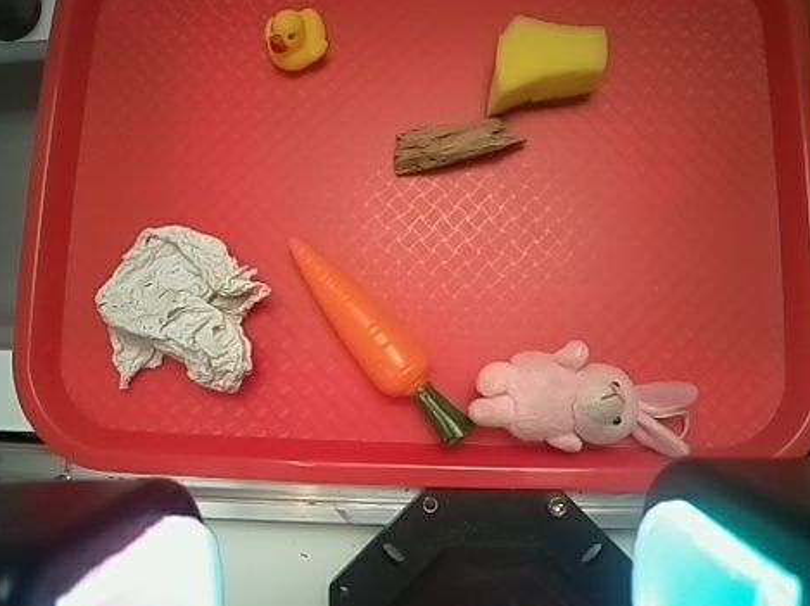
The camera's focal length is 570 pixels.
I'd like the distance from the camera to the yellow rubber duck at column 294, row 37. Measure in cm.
29.4 cm

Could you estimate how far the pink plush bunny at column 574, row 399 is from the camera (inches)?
10.2 in

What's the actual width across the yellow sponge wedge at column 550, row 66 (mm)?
54 mm

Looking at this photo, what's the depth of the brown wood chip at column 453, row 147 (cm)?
28.9 cm

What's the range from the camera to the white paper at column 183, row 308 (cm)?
27.2 cm

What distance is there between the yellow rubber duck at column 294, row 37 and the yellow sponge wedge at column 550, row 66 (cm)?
13.3 cm

